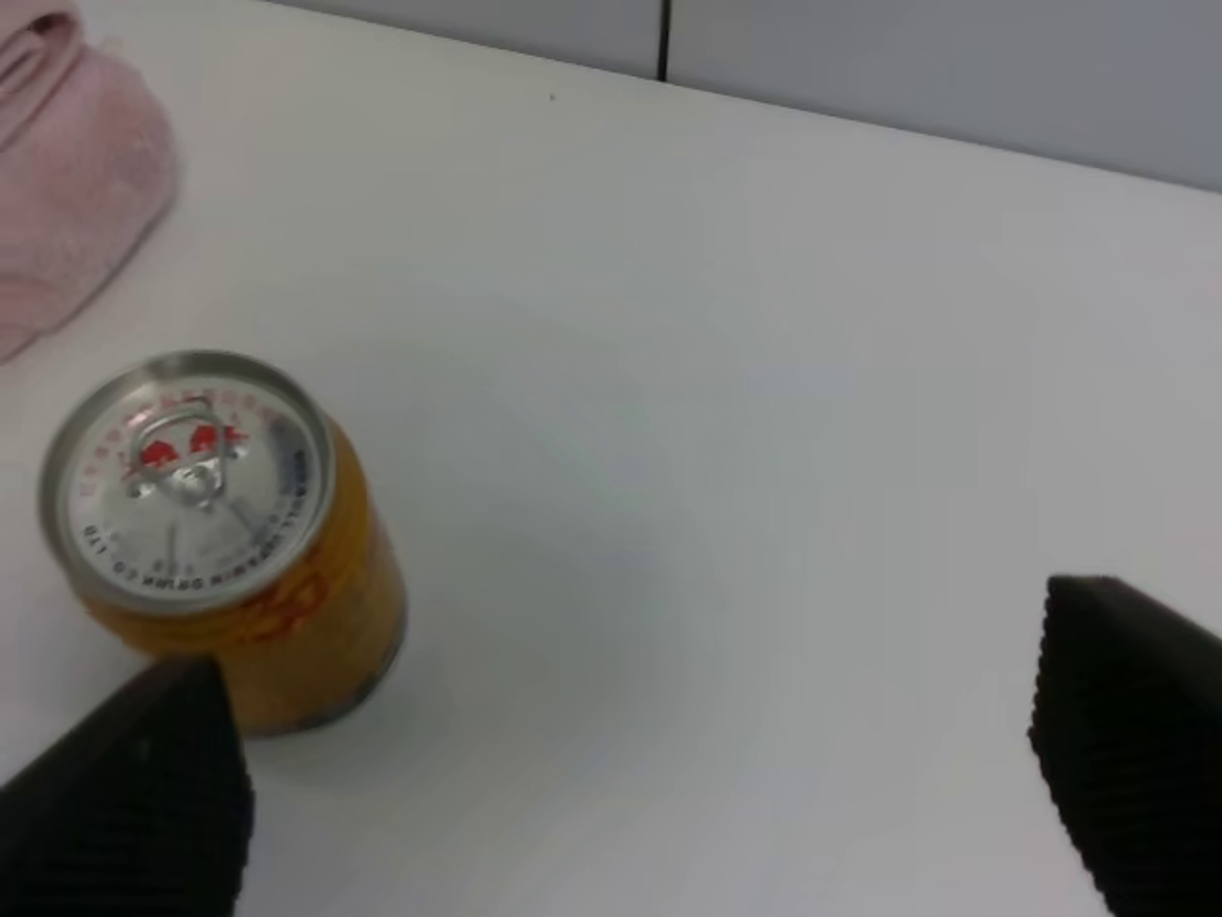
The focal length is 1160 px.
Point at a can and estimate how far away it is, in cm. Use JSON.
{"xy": [214, 530], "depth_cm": 22.9}
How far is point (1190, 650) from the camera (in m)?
0.095
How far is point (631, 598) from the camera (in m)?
0.318
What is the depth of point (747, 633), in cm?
31.5
